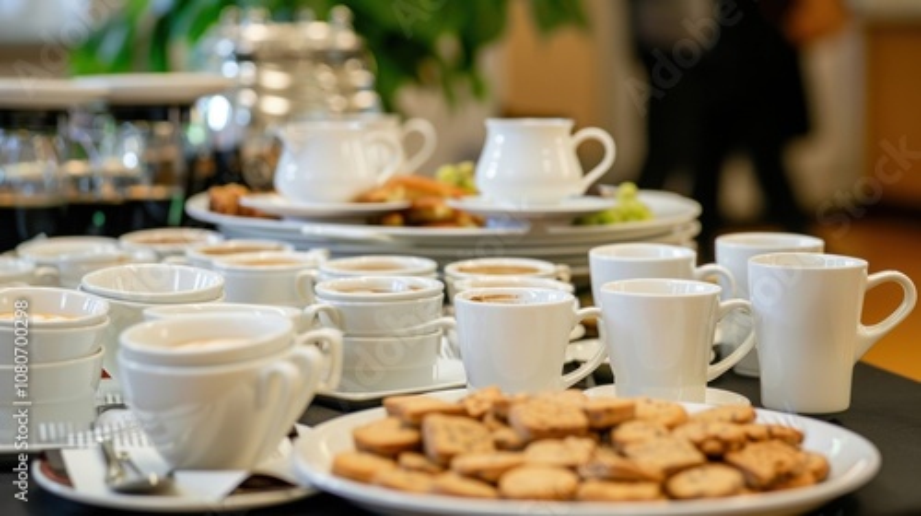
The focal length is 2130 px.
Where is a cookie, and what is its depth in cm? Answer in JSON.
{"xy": [617, 491], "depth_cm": 108.3}
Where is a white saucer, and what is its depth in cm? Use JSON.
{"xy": [531, 209], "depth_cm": 169.3}
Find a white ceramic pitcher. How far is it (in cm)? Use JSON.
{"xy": [536, 161], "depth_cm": 173.0}
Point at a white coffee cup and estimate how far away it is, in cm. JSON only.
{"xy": [221, 386], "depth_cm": 114.6}
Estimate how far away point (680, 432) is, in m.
1.149
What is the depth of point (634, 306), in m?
1.293
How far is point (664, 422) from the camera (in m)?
1.164
